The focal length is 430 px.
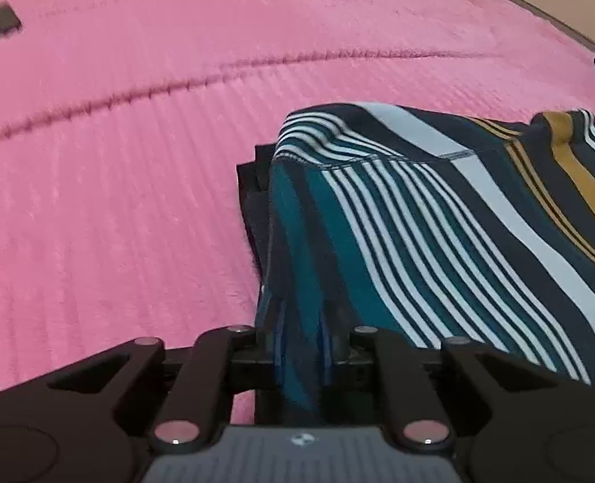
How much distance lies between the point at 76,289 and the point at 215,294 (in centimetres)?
7.4

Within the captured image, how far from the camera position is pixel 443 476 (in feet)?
0.170

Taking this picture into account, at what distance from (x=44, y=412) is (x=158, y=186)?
213 millimetres

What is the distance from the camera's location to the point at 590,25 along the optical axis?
2.814 ft

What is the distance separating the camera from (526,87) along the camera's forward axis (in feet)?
1.618

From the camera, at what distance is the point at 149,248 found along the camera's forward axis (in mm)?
225

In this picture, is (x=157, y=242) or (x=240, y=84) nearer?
(x=157, y=242)

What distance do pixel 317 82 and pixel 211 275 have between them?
0.247 metres

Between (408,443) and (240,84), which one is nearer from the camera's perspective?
(408,443)

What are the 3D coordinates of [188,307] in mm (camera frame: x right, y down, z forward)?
(-54, 33, 204)

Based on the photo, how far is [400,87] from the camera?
0.410 metres

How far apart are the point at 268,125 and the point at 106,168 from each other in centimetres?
12.9

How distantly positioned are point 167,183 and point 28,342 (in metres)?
0.134

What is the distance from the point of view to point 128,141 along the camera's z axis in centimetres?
28.7

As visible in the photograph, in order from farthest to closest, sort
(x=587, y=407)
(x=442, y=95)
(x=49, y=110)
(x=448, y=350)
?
(x=442, y=95) → (x=49, y=110) → (x=448, y=350) → (x=587, y=407)

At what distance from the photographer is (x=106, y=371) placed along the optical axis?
0.083 metres

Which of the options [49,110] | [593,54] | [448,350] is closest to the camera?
[448,350]

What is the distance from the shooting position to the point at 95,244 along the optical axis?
22.1cm

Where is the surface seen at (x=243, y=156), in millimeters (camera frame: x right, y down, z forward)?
(-38, -58, 290)

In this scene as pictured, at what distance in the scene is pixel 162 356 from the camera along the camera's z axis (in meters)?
0.092

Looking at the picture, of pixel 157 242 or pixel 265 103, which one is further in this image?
pixel 265 103

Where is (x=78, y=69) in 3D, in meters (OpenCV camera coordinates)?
(-0.217, -0.164, 0.353)

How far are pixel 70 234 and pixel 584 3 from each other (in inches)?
51.38
